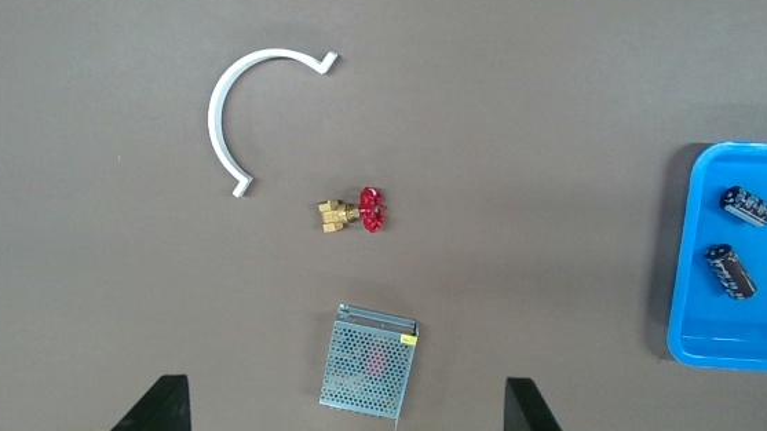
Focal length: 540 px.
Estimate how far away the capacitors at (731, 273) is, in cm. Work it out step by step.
True span ≈ 6.9 cm
Edges: (715, 246), (746, 298)
Apparent span = √((746 − 715)² + (298 − 246)²) = 61 px
Distance = focal length × true span / apparent span = 540 × 6.9 / 61 = 61.1 cm
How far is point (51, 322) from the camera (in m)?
0.678
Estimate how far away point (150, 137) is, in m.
0.635
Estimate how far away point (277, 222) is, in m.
0.646
